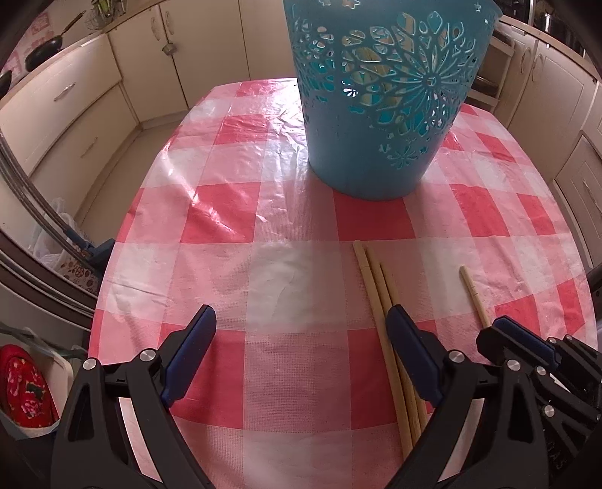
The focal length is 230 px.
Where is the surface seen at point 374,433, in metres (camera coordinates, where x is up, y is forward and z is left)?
(-0.098, 0.086, -0.039)

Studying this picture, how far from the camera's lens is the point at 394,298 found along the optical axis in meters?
0.12

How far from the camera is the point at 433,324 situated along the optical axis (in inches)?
4.53

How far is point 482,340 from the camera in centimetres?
9.3

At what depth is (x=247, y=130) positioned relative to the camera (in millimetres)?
214

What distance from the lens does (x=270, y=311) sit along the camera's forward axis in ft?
0.41

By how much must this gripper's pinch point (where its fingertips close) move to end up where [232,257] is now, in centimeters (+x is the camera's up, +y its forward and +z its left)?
(2.7, 1.2, 4.2)

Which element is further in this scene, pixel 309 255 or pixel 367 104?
pixel 309 255

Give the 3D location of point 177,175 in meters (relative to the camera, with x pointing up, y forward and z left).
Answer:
(0.062, 0.183, 0.110)

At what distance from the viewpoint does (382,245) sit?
0.473 ft

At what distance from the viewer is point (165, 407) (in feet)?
0.15

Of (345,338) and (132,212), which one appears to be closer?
(345,338)

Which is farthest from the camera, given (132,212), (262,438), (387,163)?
(132,212)

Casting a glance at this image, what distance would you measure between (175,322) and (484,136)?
1.327 feet

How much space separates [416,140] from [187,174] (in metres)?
0.18

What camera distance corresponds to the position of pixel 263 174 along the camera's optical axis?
18.0cm

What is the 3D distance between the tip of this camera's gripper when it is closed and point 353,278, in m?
0.04

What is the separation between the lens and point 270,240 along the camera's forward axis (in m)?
0.15

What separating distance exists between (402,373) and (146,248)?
18.8 cm

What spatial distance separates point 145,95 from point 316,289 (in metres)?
1.40

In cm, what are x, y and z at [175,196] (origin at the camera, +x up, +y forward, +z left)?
(3.9, 17.0, 10.2)

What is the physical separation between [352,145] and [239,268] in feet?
0.33

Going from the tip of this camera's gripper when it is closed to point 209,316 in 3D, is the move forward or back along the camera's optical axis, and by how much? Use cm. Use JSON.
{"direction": "back", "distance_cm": 2.4}

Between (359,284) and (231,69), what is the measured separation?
1143 millimetres

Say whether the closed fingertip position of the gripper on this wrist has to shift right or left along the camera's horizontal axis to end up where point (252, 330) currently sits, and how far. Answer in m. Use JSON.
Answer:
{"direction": "left", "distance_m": 0.025}

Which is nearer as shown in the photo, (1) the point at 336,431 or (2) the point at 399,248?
(1) the point at 336,431

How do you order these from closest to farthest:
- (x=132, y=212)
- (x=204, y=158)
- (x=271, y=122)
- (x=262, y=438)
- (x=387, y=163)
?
(x=262, y=438)
(x=387, y=163)
(x=132, y=212)
(x=204, y=158)
(x=271, y=122)
